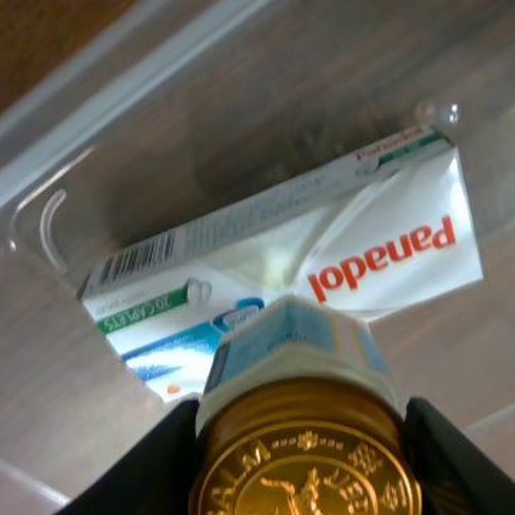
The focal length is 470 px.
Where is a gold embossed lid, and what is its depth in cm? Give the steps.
Pixel: (302, 438)
Endpoints: (206, 447), (399, 447)
Span in pixels = 399 - 206 = 193 px
True span: about 3.2 cm
Depth = focal length * true span / span in pixels = 470 * 3.2 / 193 = 7.8 cm
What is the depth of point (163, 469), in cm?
6.9
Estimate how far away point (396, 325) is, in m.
0.201
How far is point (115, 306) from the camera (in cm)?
14.4
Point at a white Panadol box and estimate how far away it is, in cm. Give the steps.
Pixel: (351, 238)
Endpoints: (109, 338), (465, 195)
Span in pixels = sqrt((465 - 109)^2 + (338 - 195)^2) = 384 px
True span: about 12.0 cm
Depth = focal length * true span / span in pixels = 470 * 12.0 / 384 = 14.7 cm
